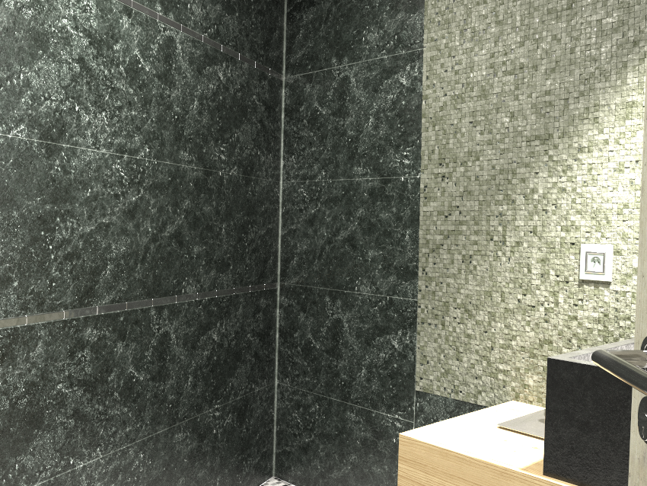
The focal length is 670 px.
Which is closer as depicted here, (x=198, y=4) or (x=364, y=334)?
(x=198, y=4)

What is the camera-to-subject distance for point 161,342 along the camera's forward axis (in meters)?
2.85

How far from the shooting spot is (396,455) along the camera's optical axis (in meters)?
3.02

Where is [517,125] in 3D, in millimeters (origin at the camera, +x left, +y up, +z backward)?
(-753, 461, -2524)

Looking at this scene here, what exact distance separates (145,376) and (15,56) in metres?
1.25

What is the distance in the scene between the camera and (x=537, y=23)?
2458 millimetres

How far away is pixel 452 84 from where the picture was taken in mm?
2785

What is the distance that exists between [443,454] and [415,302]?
1.03 meters

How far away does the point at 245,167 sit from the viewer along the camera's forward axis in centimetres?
339

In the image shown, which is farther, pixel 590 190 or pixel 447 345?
pixel 447 345

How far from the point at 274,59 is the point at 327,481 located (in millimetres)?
2209

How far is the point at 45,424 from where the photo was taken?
2.33 meters

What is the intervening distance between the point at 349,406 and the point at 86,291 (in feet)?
4.56

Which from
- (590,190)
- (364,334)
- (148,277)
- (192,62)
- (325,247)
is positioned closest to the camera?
(590,190)

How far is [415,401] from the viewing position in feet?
9.63

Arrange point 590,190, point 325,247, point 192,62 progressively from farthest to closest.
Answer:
point 325,247, point 192,62, point 590,190

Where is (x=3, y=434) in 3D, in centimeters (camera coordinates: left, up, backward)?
(95, -58, -219)

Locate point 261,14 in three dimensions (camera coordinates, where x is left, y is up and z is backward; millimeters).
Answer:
(302, 1152, -3482)

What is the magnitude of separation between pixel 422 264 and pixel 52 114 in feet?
4.94

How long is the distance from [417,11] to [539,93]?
787mm

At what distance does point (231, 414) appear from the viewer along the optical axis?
334 cm

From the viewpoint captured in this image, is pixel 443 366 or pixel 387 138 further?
pixel 387 138

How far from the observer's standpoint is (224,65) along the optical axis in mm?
3198
